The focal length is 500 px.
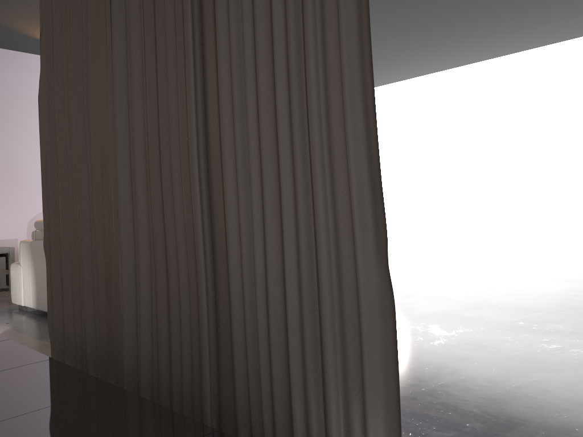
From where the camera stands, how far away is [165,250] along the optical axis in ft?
5.53

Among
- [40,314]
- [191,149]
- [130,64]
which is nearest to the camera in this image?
[191,149]

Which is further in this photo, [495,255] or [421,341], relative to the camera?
[495,255]

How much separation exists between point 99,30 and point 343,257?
4.77 feet

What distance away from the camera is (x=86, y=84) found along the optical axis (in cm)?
207

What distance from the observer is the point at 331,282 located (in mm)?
1174

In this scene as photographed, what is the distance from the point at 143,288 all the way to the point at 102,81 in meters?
0.84

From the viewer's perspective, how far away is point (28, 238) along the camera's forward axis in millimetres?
6334

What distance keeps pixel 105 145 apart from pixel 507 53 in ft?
23.1

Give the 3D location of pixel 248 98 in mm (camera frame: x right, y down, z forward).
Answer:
(-115, -253, 1347)

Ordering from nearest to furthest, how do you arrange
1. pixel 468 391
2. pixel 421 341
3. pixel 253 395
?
pixel 253 395 < pixel 468 391 < pixel 421 341

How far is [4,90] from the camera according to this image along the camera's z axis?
624 centimetres

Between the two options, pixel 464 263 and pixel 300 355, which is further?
pixel 464 263

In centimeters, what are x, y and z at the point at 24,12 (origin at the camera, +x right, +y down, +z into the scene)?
(-276, -187, 521)

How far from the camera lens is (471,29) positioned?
20.9 ft

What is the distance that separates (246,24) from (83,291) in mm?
1343

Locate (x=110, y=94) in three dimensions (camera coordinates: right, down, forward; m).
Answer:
(-0.68, -0.37, 1.91)

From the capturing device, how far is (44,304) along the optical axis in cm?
429

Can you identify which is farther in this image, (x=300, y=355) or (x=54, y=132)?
(x=54, y=132)

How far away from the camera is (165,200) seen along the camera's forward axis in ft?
5.48

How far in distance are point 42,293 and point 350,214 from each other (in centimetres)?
397

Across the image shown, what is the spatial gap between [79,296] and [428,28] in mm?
5481

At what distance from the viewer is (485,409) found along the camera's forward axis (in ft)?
6.56
